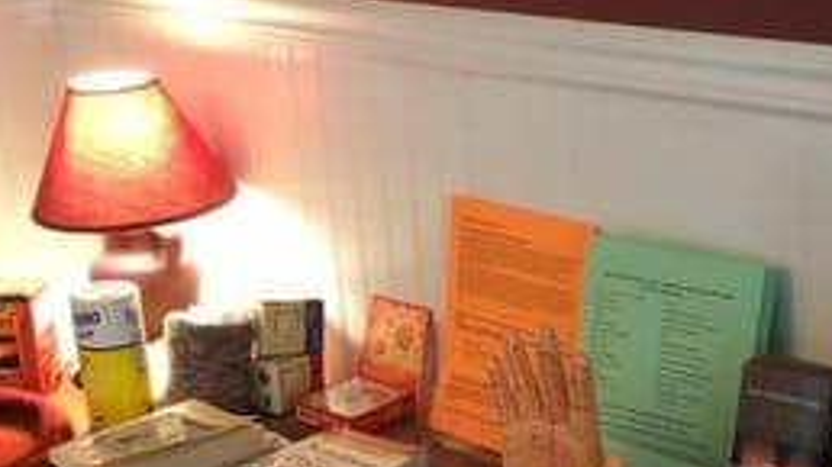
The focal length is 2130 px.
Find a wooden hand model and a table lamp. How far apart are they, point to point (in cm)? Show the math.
Wooden hand model: pixel (553, 449), depth ~ 177.4 cm
Table lamp: pixel (130, 185), depth ~ 218.8 cm
Offset across the image ~ 52.0 cm
Depth offset = 218.8 - 177.4 = 41.4 cm
Straight-line distance = sqrt(offset across the image**2 + depth offset**2) = sqrt(52.0**2 + 41.4**2) = 66.5 cm
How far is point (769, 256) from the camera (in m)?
1.86
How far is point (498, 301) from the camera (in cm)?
207.0
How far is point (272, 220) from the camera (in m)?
2.29
